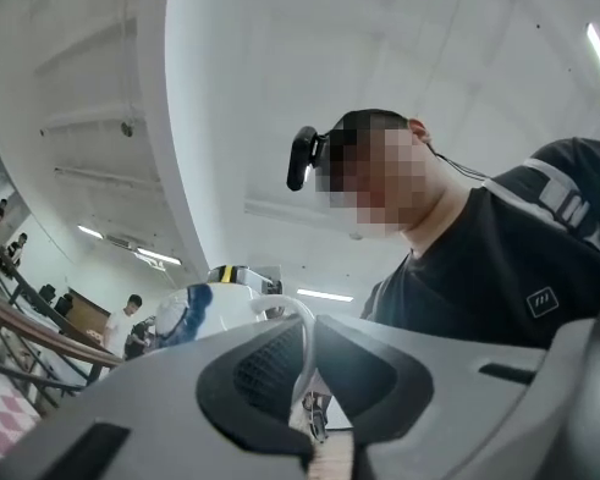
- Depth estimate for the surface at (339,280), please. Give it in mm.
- 4320 millimetres
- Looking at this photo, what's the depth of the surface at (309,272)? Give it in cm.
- 424.5 centimetres
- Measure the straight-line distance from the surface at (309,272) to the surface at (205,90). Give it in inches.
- 150.3 inches
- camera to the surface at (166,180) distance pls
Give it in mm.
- 1143 millimetres
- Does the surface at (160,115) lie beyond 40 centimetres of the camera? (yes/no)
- yes
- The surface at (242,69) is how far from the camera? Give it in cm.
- 137.9 centimetres
